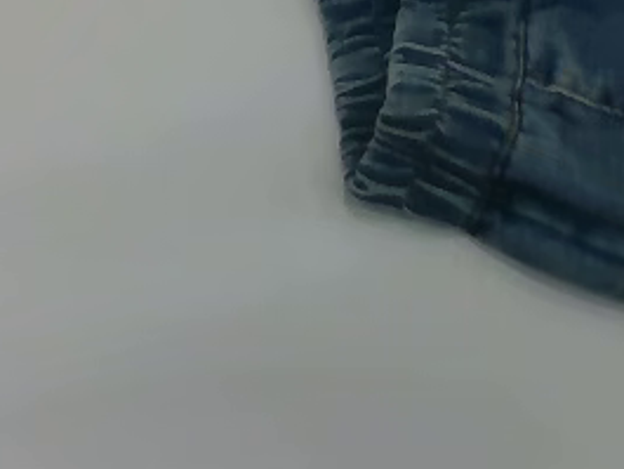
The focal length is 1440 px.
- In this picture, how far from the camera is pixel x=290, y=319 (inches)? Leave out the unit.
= 17
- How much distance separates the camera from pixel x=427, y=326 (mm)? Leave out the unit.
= 435
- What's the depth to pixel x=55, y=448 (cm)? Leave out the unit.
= 42
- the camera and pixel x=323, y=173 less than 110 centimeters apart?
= yes
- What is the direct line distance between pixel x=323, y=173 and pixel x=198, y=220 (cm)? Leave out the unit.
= 4
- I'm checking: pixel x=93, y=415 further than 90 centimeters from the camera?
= no
